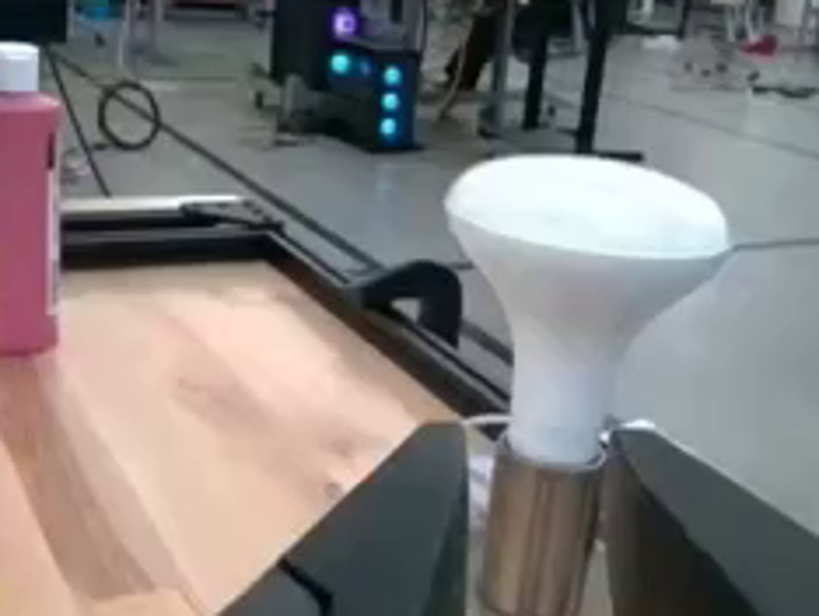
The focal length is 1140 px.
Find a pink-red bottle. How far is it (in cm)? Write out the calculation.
Pixel: (15, 113)
Edges: (12, 43), (12, 355)
Apparent size = 355 - 43 = 312 px
Real size ~ 16.6 cm
Distance = focal length * real size / apparent size = 1140 * 16.6 / 312 = 60.7 cm
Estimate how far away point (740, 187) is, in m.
5.401
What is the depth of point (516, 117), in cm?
604.4
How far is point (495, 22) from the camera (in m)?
5.559
